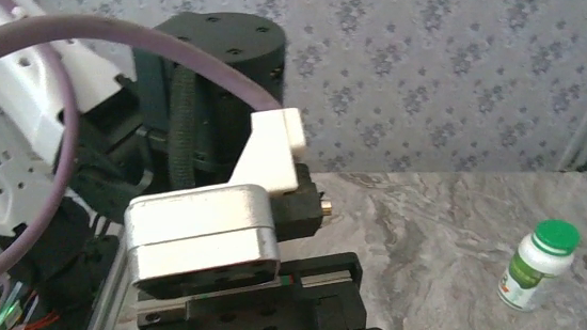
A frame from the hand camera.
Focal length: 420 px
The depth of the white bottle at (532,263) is 17.2 inches.
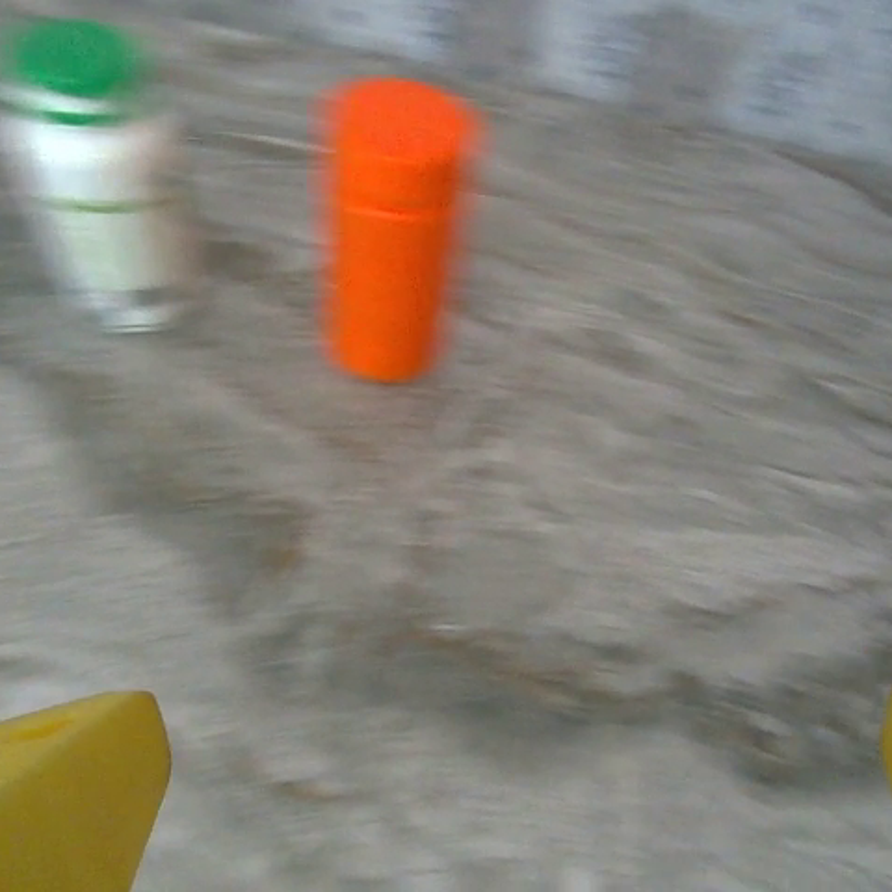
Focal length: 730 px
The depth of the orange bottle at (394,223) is 9.7 inches.
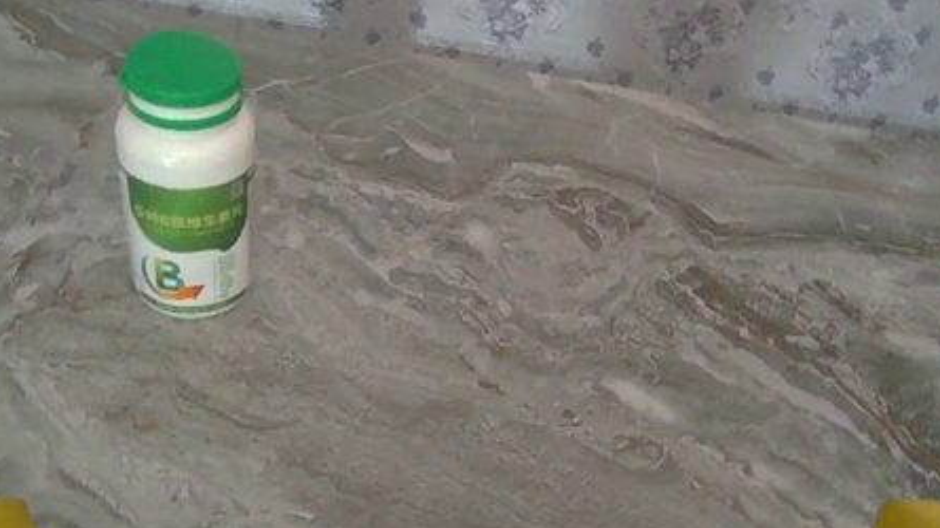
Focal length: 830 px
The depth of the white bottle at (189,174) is 11.4 inches.
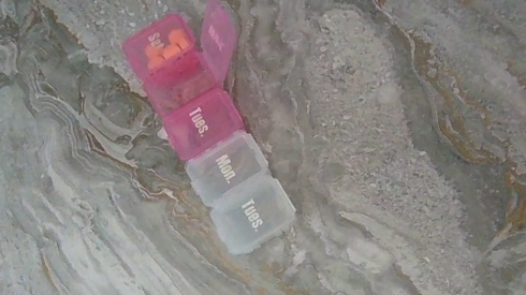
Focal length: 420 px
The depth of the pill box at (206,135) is 9.0 inches.
